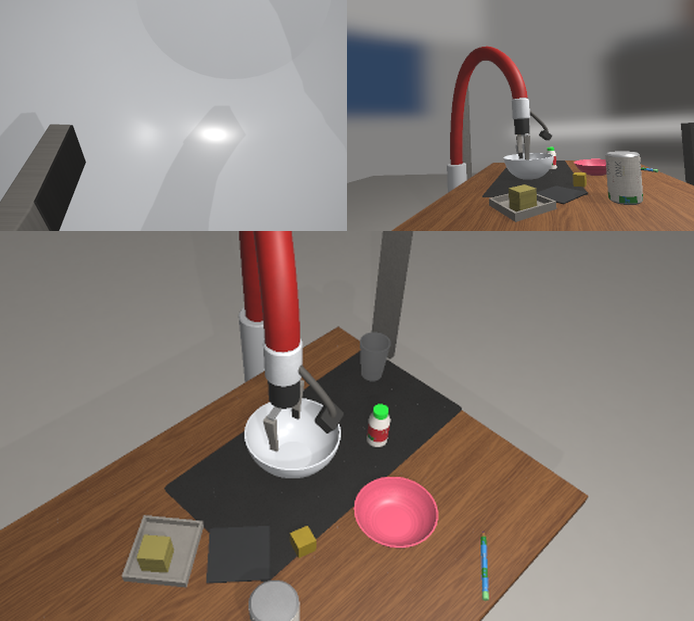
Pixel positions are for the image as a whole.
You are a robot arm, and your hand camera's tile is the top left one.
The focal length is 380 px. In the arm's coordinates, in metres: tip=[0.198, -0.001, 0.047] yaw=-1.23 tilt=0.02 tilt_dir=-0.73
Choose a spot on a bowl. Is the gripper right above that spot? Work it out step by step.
Bowl: at (227, 75)
Spot straight below the gripper: (228, 40)
Offset right in the picture ≈ -0.001 m
Offset up in the picture ≈ -0.018 m
Picture right, in the arm's axes = (cos(yaw), sin(yaw)) = (cos(-1.23), sin(-1.23)) = (0.334, -0.942)
Picture up, in the arm's axes = (-sin(yaw), cos(yaw)) = (0.942, 0.334)
Move = offset right · picture right + offset up · picture up = -0.001 · (0.334, -0.942) + (-0.018) · (0.942, 0.334) = (-0.017, -0.005) m
Goal = tip + move = (0.198, -0.001) + (-0.017, -0.005) = (0.181, -0.006) m
Length of the move = √((-0.017)² + (-0.005)²) = 0.018 m
Lined up (within 0.02 m)? 0.018 < 0.02, so yes
